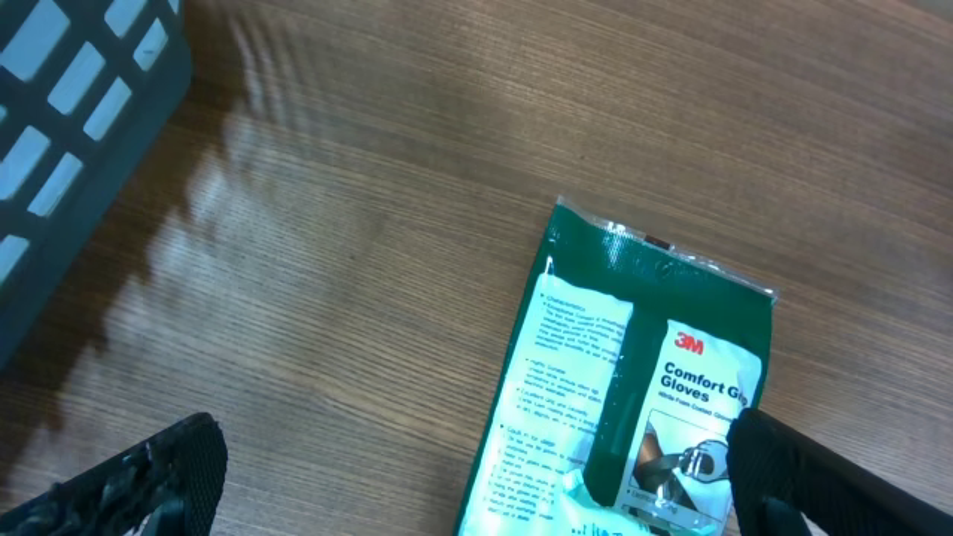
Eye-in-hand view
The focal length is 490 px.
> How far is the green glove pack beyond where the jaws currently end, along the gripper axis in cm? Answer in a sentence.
In the pointing direction, the distance still to close between the jaws and the green glove pack is 12.5 cm.
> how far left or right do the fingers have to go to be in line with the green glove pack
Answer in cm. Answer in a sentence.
Measured left/right from the fingertips, the green glove pack sits 7.9 cm to the right.
